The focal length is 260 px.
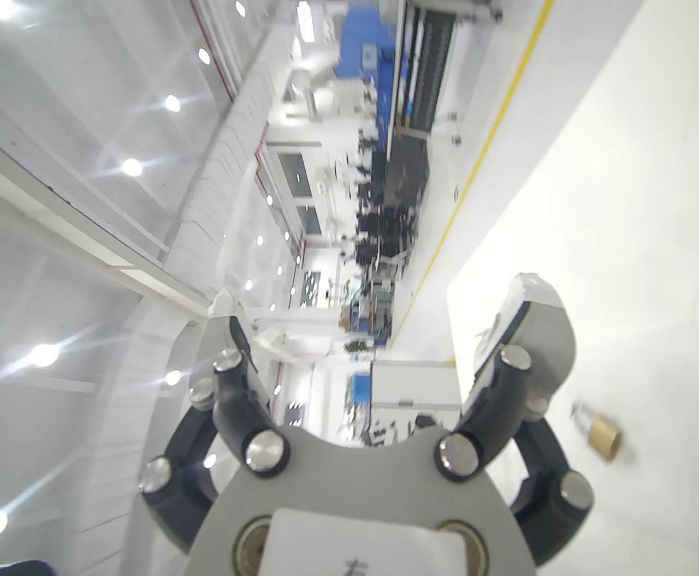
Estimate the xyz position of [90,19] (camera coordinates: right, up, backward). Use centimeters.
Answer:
(-241.6, 236.5, -204.5)

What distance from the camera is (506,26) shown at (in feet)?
5.407

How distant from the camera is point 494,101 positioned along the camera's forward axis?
73.90 inches

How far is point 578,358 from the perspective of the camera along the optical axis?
326 mm

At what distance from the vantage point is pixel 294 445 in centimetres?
5.9

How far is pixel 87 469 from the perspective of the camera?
2.281 m

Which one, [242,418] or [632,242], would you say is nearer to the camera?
[242,418]

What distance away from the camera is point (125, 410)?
2780mm

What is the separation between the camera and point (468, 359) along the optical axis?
701 mm

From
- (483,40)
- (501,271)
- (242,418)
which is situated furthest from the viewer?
(483,40)

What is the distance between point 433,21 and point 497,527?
2889mm

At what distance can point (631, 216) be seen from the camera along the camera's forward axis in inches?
9.92

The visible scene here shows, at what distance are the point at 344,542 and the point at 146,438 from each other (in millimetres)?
4346

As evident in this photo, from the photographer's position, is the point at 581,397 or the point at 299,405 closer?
the point at 581,397

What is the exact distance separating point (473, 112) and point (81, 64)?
11.730 ft

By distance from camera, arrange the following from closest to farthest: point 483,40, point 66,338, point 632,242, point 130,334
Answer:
point 632,242, point 483,40, point 66,338, point 130,334

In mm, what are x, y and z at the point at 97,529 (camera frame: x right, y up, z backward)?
(-2593, -2640, -2241)

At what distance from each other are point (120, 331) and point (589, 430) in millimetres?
3958

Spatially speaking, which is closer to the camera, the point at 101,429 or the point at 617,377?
the point at 617,377

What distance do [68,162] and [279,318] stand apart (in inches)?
161.26

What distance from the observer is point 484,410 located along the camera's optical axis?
0.067 metres

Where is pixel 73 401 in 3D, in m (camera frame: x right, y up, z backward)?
(-2.693, -1.253, -2.296)

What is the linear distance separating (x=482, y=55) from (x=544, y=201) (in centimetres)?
248.7
